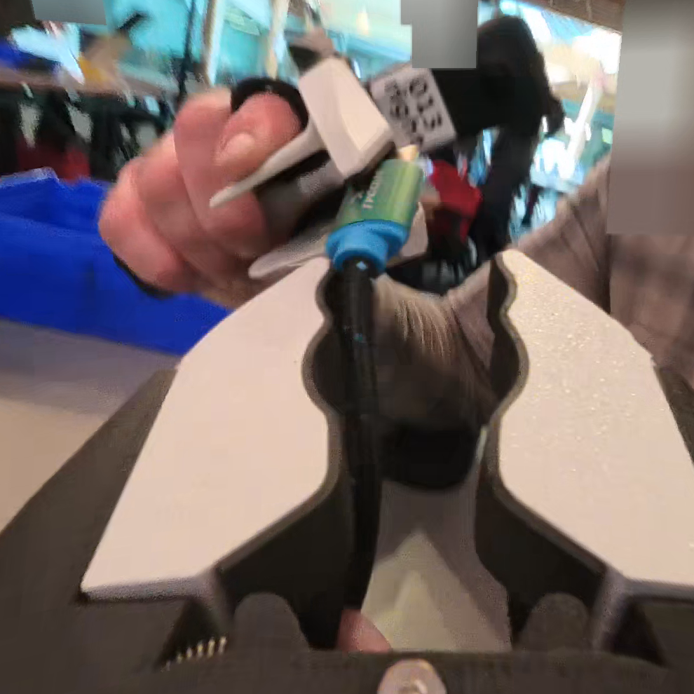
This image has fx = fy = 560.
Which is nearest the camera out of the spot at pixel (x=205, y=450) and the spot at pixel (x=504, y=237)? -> The closer one is the spot at pixel (x=205, y=450).
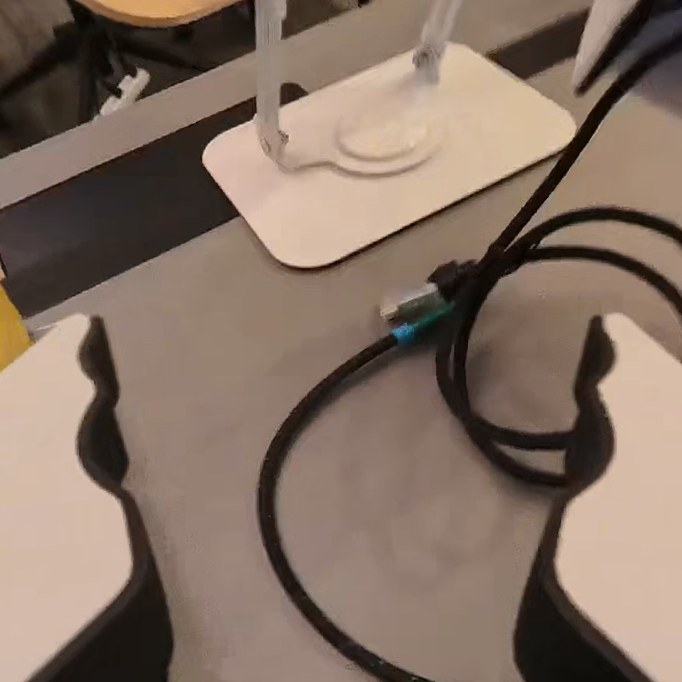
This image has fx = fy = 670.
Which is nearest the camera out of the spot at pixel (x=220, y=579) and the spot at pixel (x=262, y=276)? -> The closer one is the spot at pixel (x=220, y=579).
